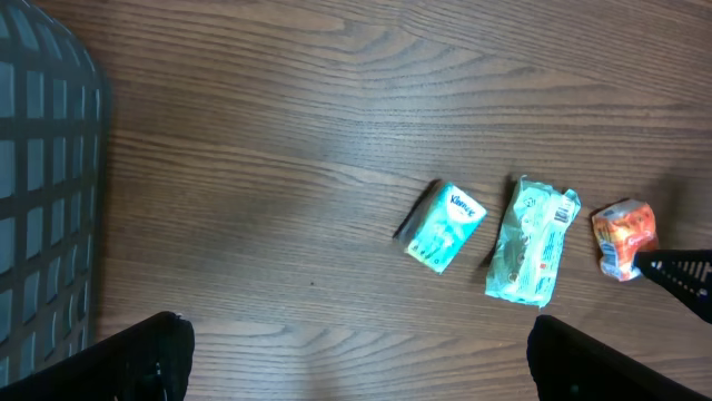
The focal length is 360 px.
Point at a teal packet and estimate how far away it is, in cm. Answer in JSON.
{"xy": [542, 211], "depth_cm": 34.2}
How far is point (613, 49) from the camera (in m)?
0.353
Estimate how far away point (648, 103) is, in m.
0.371
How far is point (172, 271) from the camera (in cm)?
32.2
